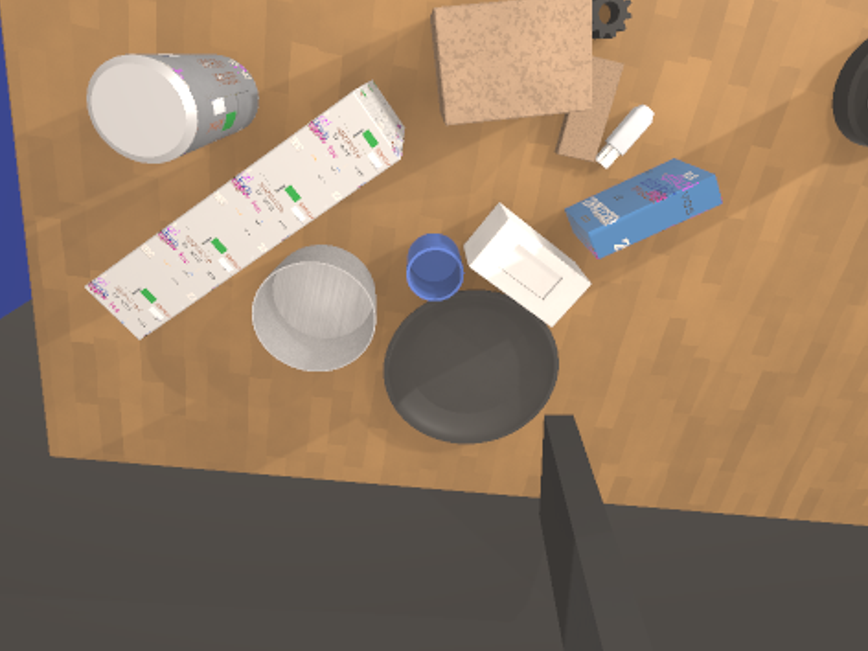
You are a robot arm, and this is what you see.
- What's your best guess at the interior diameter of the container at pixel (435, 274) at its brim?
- 39mm
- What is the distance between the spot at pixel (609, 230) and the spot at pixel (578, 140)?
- 79mm
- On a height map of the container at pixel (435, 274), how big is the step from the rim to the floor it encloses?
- 35mm
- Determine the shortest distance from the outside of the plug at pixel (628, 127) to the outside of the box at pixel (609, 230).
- 18mm
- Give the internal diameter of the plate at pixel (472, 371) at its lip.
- 145mm
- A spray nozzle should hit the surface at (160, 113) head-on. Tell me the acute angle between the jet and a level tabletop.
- 90 degrees
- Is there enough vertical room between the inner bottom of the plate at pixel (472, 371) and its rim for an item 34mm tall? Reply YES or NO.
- NO
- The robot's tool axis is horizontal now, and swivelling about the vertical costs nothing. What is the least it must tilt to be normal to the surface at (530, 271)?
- 90 degrees
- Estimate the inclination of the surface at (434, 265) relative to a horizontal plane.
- 0 degrees
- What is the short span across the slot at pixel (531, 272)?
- 23mm
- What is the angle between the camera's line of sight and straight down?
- 26 degrees
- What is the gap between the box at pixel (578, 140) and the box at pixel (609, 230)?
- 27mm
